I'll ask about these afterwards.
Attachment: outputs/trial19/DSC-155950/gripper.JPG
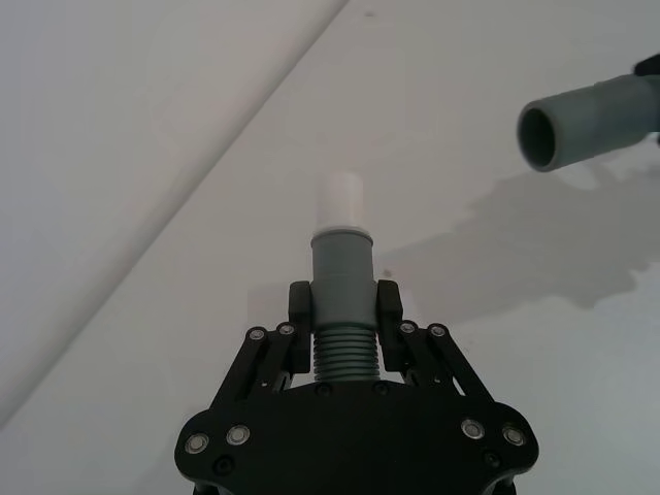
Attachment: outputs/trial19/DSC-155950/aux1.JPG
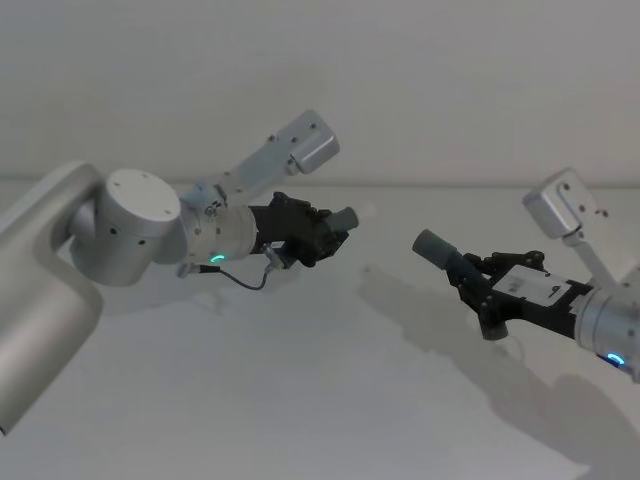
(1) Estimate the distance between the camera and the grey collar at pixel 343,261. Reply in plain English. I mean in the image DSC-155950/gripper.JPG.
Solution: Approximately 15.0 cm.
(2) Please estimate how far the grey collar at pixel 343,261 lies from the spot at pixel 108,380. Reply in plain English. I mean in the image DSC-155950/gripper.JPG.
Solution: My estimate is 16.9 cm.
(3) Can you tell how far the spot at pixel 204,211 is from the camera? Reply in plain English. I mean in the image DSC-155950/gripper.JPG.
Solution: 29.4 cm, roughly.
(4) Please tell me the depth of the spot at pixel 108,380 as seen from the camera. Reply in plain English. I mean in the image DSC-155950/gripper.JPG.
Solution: I'd estimate 23.0 cm.
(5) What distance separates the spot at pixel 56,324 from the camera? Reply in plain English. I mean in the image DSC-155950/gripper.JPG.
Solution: Around 25.5 cm.
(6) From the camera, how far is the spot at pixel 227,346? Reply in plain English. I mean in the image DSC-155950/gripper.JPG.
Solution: That's 23.6 cm.
